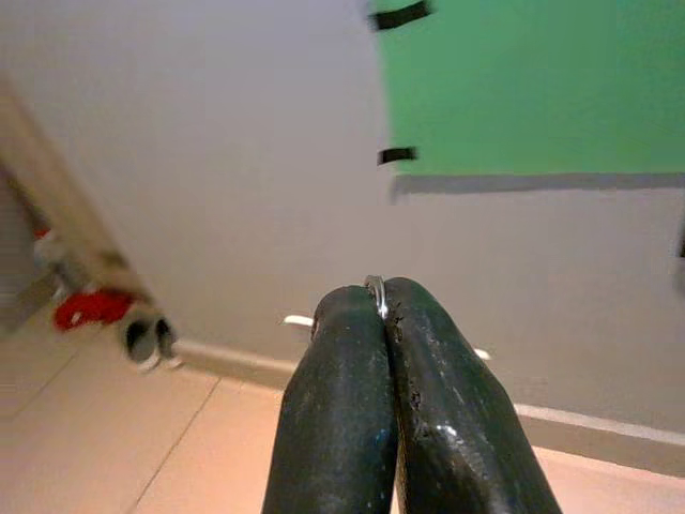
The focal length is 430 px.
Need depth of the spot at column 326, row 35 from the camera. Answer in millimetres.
466 millimetres.

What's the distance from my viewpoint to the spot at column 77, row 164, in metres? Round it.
0.82 metres.

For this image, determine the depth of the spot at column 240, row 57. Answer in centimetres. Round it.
52 centimetres.

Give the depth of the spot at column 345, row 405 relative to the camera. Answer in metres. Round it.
0.06 metres.

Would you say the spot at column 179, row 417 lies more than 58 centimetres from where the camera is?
Yes.

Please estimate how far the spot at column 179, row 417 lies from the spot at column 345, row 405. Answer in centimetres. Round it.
107 centimetres.

